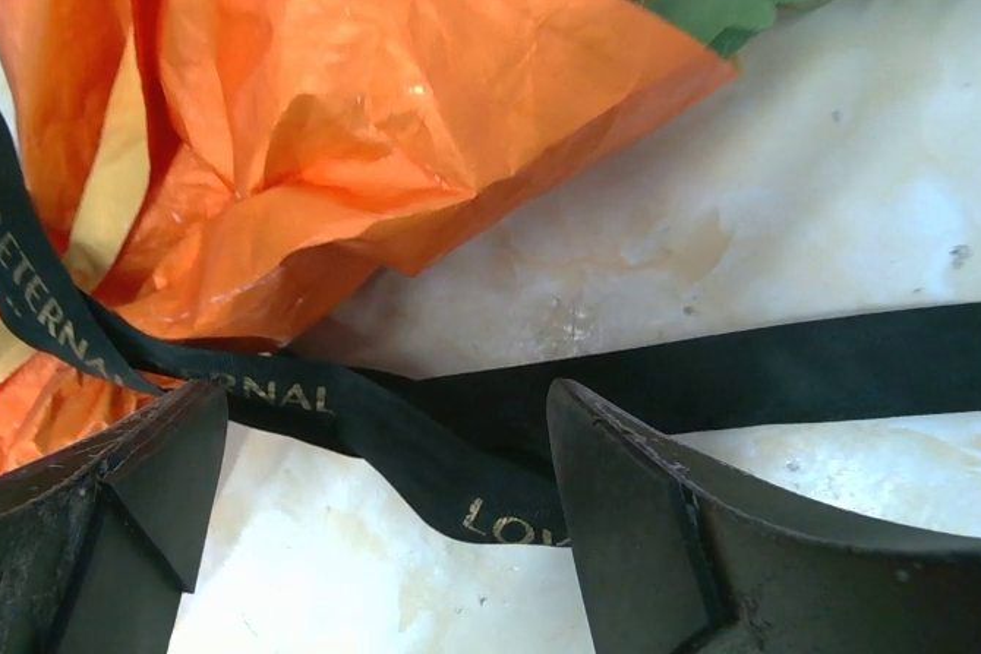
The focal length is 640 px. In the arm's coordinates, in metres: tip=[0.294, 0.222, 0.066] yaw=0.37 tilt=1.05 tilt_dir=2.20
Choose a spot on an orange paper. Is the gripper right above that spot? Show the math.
Orange paper: at (387, 89)
Going straight down, the gripper lands at: (451, 392)
Offset right in the picture ≈ 0.017 m (measured parallel to the ground, though from here the point appears left of the landing spot)
Offset up in the picture ≈ 0.056 m
Picture right, in the arm's axes = (cos(yaw), sin(yaw)) = (cos(0.37), sin(0.37)) = (0.932, 0.362)
Picture up, in the arm's axes = (-sin(yaw), cos(yaw)) = (-0.362, 0.932)
Move = offset right × picture right + offset up × picture up = 0.017 × (0.932, 0.362) + 0.056 × (-0.362, 0.932) = (-0.004, 0.058) m
Target = tip + move = (0.294, 0.222) + (-0.004, 0.058) = (0.290, 0.280) m
Distance to move = √((-0.004)² + 0.058²) = 0.058 m
Lined up (within 0.02 m)? 0.058 ≥ 0.02, so no
